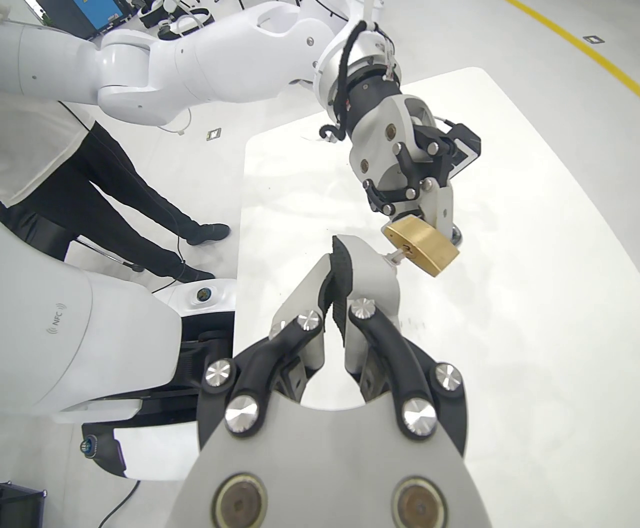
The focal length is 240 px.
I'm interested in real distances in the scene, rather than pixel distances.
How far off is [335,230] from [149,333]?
0.38 metres

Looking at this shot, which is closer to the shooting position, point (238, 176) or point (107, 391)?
point (107, 391)

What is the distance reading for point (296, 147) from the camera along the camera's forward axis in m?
0.57

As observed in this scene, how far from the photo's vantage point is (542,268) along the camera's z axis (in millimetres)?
310

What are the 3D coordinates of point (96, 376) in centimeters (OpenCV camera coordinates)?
(-32.9, 17.8, 31.3)

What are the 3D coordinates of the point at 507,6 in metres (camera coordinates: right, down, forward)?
(1.769, -2.396, 2.053)

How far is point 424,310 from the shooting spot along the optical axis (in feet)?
1.07

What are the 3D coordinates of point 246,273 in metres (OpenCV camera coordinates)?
(-0.143, 0.038, 0.441)

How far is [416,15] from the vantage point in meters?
2.37

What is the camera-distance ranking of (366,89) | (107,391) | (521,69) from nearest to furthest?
1. (366,89)
2. (107,391)
3. (521,69)

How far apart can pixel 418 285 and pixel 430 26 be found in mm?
3033

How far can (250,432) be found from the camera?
0.06 metres

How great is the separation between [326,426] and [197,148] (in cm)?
273.2

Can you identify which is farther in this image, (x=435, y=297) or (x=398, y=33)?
(x=398, y=33)

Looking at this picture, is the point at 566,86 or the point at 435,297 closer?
the point at 435,297

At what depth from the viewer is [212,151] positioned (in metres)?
2.15

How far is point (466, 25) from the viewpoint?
6.689 feet

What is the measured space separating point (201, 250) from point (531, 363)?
1.74 meters

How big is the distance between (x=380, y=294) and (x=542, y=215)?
0.39m

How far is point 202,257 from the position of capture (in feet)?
5.21

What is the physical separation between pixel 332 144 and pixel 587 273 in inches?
19.39

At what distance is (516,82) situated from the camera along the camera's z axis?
153.7 cm

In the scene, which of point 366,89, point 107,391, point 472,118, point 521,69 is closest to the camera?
point 366,89
